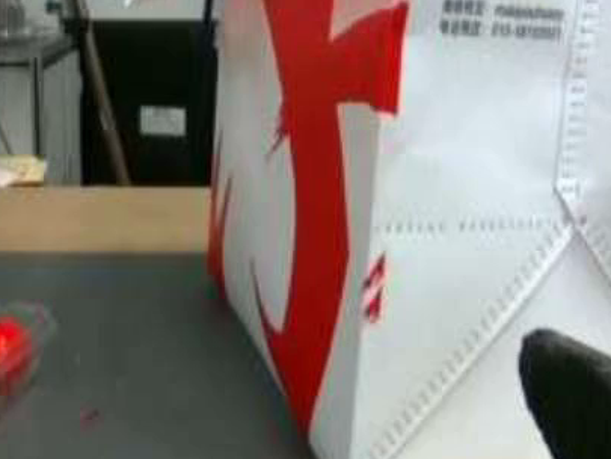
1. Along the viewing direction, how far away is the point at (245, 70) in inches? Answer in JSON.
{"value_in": 16.5}
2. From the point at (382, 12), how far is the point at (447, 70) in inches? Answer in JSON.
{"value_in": 1.2}
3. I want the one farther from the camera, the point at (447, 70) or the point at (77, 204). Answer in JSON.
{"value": "point at (77, 204)"}
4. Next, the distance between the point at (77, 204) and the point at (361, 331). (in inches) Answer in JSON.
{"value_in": 21.7}
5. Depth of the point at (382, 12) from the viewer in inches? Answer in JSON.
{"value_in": 11.6}
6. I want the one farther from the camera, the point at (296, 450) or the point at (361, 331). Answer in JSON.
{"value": "point at (296, 450)"}
